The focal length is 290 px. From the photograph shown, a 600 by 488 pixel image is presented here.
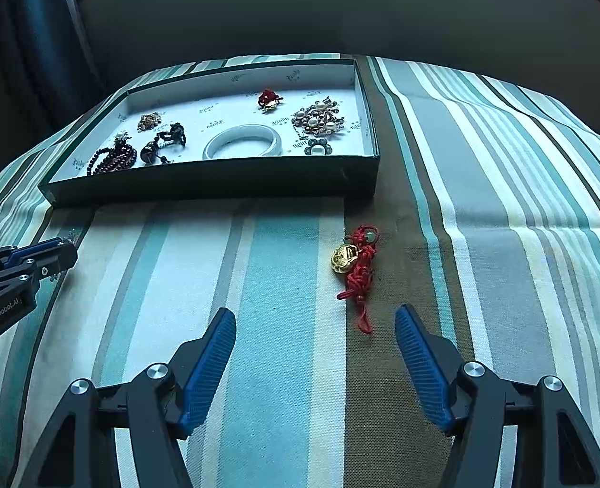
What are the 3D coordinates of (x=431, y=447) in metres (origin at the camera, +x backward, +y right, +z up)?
(-0.102, 0.060, -0.095)

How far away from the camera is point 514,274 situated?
149mm

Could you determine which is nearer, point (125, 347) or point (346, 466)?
point (346, 466)

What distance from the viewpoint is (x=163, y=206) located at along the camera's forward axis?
217 millimetres

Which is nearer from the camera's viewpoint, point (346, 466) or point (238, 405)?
point (346, 466)

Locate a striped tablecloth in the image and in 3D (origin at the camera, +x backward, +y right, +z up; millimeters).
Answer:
(526, 186), at (-196, 199, 50)

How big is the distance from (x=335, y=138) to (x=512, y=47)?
74.4 centimetres

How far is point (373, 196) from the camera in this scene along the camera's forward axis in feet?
0.657

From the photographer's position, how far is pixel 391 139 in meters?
0.247

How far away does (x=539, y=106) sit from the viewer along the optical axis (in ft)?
1.134

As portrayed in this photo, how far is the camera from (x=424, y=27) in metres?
0.541

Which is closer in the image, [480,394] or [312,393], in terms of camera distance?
[480,394]

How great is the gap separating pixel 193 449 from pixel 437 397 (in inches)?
4.58

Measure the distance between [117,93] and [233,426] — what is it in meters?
0.701

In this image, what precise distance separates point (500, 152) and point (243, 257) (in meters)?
0.256

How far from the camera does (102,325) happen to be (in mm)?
156

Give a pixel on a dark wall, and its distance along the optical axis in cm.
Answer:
(360,5), 53.0 cm

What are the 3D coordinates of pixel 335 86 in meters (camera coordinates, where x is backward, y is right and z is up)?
(-0.321, 0.041, 0.193)

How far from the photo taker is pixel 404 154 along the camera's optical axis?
0.230 metres
